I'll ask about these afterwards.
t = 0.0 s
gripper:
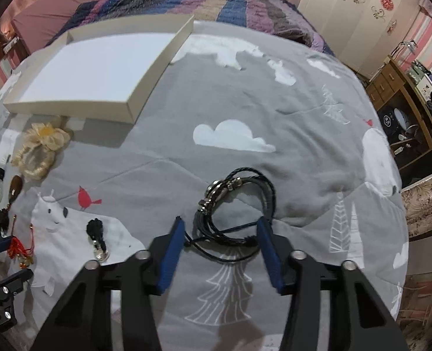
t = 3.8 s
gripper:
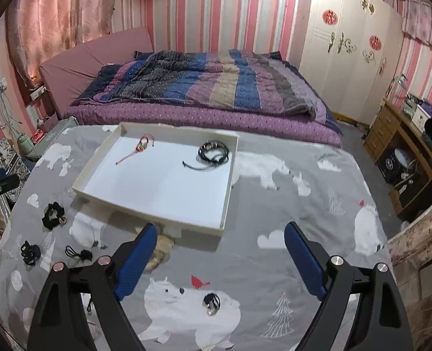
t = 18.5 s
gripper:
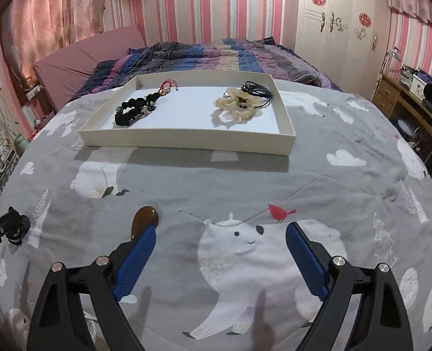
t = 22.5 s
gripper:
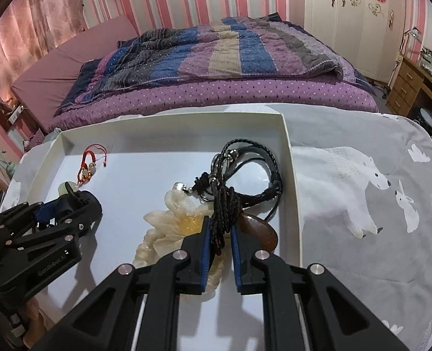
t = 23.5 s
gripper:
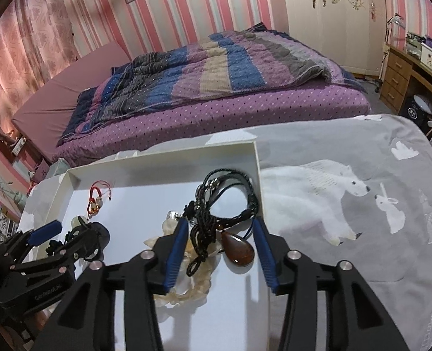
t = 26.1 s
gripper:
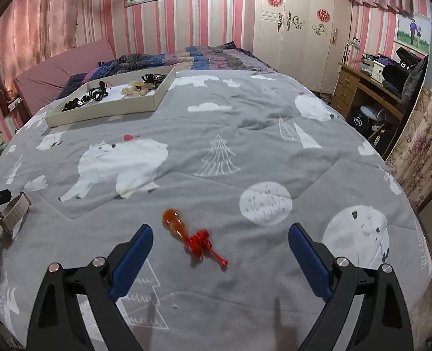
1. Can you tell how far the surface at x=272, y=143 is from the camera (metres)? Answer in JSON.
{"estimate_m": 0.256}
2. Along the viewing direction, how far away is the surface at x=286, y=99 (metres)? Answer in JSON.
{"estimate_m": 0.368}
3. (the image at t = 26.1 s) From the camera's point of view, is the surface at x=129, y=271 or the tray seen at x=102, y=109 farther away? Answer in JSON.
{"estimate": "tray seen at x=102, y=109"}
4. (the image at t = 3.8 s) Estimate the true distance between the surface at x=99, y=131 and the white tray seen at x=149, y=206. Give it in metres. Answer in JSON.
{"estimate_m": 0.345}
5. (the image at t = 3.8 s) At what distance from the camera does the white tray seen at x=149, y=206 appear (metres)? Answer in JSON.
{"estimate_m": 0.331}
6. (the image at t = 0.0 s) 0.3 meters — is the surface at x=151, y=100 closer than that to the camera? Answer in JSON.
{"estimate": true}
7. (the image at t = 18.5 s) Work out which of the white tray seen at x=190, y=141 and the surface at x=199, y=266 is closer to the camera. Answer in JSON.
{"estimate": "surface at x=199, y=266"}
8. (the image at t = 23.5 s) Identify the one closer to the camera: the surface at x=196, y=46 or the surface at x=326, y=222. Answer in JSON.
{"estimate": "surface at x=326, y=222"}
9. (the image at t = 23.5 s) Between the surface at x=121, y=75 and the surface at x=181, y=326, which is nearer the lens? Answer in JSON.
{"estimate": "surface at x=181, y=326"}
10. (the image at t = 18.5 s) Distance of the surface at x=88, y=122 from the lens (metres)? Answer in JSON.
{"estimate_m": 0.249}
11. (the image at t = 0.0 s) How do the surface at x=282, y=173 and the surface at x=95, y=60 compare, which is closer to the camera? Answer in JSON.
{"estimate": "surface at x=282, y=173"}
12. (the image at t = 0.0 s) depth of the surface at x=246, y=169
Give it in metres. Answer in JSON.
{"estimate_m": 0.155}
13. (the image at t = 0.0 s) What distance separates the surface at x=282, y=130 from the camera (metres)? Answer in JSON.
{"estimate_m": 0.188}
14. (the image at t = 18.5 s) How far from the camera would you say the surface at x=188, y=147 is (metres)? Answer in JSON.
{"estimate_m": 0.239}
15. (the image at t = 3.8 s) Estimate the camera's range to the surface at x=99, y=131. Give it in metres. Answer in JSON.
{"estimate_m": 0.476}
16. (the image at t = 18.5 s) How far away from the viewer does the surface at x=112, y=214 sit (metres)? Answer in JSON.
{"estimate_m": 0.177}
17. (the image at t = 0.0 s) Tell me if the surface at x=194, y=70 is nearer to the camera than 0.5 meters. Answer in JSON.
{"estimate": true}
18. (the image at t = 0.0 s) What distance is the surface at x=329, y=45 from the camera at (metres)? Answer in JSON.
{"estimate_m": 1.546}
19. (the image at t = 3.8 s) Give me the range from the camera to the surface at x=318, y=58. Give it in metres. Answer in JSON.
{"estimate_m": 1.657}
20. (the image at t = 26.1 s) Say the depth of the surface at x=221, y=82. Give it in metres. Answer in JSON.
{"estimate_m": 0.425}
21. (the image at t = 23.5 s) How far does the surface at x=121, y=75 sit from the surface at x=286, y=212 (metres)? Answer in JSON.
{"estimate_m": 1.755}
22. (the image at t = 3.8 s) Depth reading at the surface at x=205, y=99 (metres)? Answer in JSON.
{"estimate_m": 1.088}
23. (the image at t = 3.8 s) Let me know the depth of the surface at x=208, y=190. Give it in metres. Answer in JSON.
{"estimate_m": 0.362}
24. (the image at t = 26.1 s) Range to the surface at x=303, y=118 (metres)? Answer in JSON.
{"estimate_m": 0.317}
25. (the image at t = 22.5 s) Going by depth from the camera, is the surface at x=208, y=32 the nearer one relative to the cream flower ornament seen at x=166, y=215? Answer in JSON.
{"estimate": false}
